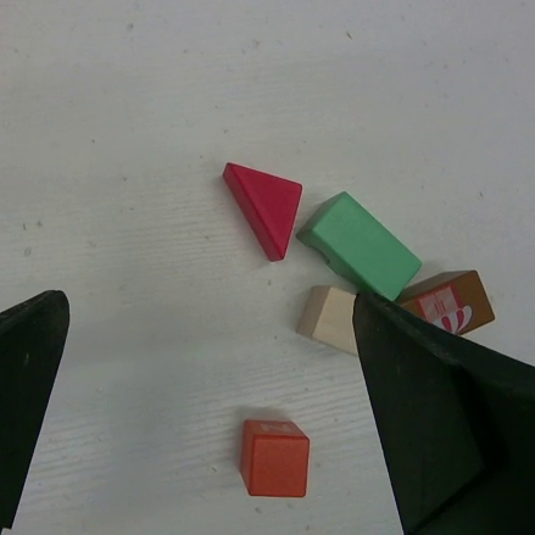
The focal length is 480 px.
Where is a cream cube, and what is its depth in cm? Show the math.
Position in the image: (328, 316)
Opposite edges: (325, 344), (346, 291)
Apparent span = sqrt((346 - 325)^2 + (344 - 291)^2) = 57 px
True span: about 3.0 cm
Distance from the camera = focal length * true span / apparent span = 480 * 3.0 / 57 = 25.3 cm
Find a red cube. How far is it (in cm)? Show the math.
Position in the image: (274, 457)
Opposite edges: (240, 457), (308, 460)
Apparent span = sqrt((308 - 240)^2 + (460 - 457)^2) = 68 px
True span: about 3.6 cm
Distance from the camera = focal length * true span / apparent span = 480 * 3.6 / 68 = 25.4 cm
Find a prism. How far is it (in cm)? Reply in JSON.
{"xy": [263, 206], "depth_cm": 25.0}
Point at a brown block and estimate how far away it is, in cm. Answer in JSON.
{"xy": [450, 301], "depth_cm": 25.6}
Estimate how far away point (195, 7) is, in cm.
28.5
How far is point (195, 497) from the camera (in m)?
0.26
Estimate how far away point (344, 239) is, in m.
0.25
